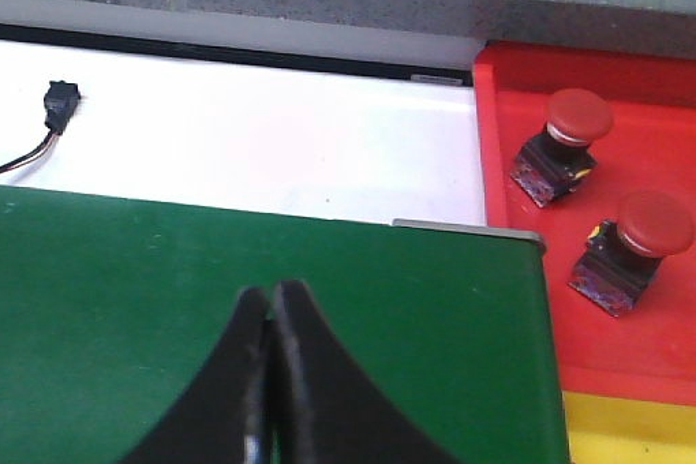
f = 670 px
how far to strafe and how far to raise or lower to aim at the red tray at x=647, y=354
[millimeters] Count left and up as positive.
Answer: [-211, -169]
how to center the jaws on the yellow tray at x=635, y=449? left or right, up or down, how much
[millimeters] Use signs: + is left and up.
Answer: [-188, -196]
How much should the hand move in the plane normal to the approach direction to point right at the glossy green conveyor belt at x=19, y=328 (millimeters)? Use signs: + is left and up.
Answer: [120, -117]
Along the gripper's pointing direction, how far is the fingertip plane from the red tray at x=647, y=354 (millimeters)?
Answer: 223
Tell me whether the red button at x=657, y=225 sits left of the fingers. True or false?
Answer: False
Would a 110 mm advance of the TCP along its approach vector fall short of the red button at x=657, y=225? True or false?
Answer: True
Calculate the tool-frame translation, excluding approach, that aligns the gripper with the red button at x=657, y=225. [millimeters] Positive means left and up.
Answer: [-195, -84]
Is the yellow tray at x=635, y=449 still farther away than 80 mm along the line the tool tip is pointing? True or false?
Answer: True
